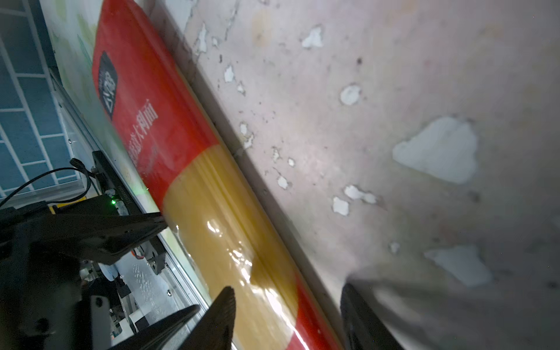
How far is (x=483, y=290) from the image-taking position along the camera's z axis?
0.063m

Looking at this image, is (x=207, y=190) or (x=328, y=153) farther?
(x=207, y=190)

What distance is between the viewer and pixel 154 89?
0.109 metres

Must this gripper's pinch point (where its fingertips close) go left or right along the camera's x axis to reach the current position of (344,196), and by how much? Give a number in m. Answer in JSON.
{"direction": "right", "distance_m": 0.026}

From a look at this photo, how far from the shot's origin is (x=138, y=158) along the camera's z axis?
0.131m

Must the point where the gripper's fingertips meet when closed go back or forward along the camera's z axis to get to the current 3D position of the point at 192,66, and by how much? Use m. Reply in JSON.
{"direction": "forward", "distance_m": 0.021}

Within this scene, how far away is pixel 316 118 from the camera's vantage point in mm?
79

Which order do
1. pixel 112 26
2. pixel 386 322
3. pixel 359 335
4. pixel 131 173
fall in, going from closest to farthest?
pixel 359 335 < pixel 386 322 < pixel 112 26 < pixel 131 173

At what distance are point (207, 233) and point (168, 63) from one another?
9.2 centimetres

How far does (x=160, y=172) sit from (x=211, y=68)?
6.4cm

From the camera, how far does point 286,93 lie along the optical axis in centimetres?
8.4

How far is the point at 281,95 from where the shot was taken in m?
0.086

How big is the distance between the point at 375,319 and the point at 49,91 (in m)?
0.621

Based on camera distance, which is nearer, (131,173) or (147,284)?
(131,173)

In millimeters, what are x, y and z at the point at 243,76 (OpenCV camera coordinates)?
(-20, -48, 95)

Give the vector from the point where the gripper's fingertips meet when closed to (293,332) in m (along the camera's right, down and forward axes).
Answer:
(0.005, 0.018, 0.003)

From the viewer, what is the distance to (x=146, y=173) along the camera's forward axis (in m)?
0.130

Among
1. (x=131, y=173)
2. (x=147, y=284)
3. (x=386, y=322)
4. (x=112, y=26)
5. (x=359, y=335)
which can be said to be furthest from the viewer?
(x=147, y=284)

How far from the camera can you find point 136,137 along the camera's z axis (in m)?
0.125

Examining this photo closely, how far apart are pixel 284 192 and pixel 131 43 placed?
0.384 feet

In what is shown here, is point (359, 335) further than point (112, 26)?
No

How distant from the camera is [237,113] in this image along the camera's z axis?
0.344ft

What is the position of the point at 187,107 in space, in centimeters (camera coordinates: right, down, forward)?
(-5.3, -3.8, 10.7)

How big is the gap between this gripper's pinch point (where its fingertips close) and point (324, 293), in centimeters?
2.5

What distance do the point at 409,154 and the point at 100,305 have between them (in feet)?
0.765

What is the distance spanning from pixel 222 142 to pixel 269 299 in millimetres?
82

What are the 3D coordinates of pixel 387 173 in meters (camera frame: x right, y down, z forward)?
(0.036, -0.003, 0.070)
